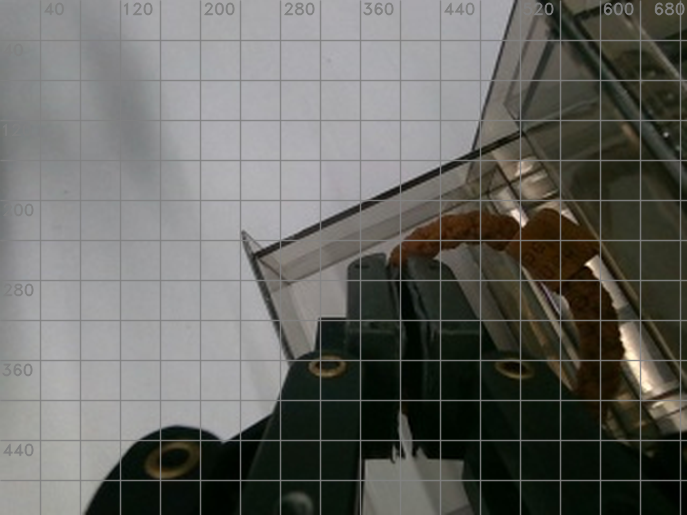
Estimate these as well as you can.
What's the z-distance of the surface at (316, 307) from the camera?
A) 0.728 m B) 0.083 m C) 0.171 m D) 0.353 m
C
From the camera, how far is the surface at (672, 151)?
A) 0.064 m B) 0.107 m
A
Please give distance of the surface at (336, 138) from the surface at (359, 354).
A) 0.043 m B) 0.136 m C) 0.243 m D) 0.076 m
B
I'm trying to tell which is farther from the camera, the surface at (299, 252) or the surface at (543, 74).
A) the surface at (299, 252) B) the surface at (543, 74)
A
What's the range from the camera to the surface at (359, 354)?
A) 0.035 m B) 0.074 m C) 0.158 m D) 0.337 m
B
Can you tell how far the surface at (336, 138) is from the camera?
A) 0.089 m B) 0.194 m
B
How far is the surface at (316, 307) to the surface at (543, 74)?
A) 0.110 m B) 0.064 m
A
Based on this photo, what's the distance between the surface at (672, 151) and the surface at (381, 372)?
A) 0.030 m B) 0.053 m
B
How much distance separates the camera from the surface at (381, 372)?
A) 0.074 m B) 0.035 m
A
